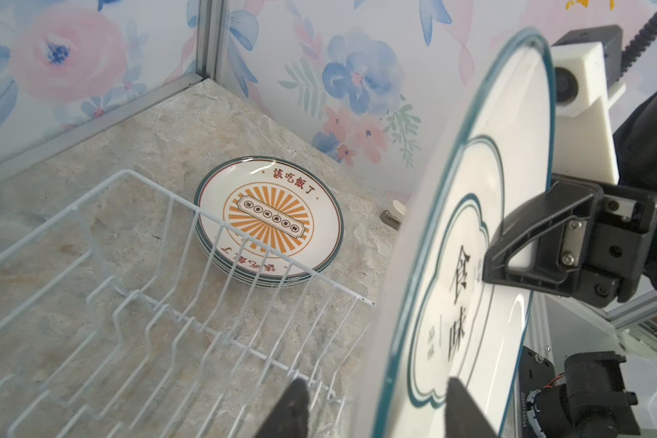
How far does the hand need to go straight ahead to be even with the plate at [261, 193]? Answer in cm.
Looks like 37.3 centimetres.
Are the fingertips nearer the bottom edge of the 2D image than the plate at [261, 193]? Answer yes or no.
Yes.
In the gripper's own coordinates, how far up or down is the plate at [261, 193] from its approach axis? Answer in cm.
The up/down offset of the plate at [261, 193] from the tool axis, in the gripper frame, is 10.1 centimetres down.
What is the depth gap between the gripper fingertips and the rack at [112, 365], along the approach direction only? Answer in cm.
15.3 centimetres ahead.
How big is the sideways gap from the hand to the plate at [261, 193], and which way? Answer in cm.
16.4 centimetres to the left to line up with the plate at [261, 193].
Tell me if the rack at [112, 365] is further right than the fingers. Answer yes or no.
no
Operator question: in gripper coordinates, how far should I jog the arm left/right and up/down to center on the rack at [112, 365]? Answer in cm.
The alignment correction needed for the rack at [112, 365] in the gripper's own frame is 24.9 centimetres to the left and 17.1 centimetres down.
